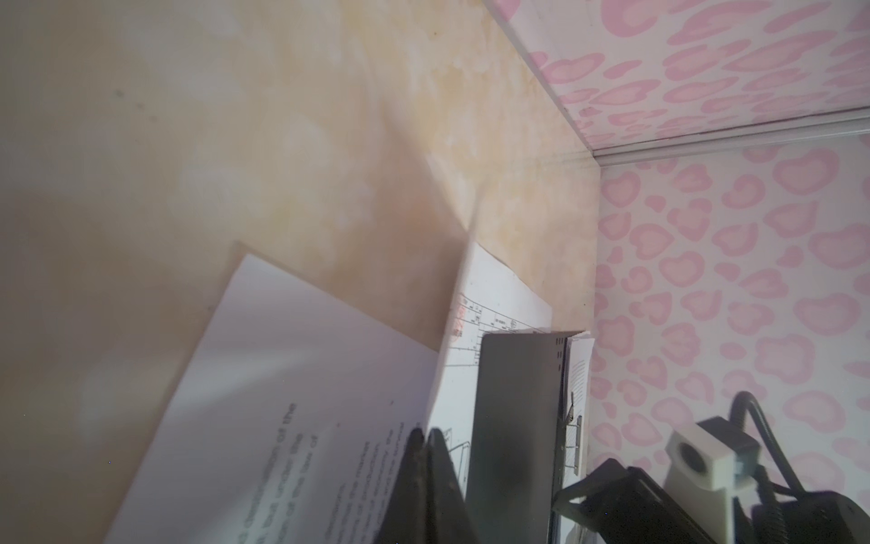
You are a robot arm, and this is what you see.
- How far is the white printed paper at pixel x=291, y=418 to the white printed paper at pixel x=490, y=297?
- Approx. 14.2 cm.
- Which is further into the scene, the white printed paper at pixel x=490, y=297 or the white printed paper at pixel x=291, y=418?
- The white printed paper at pixel x=490, y=297.
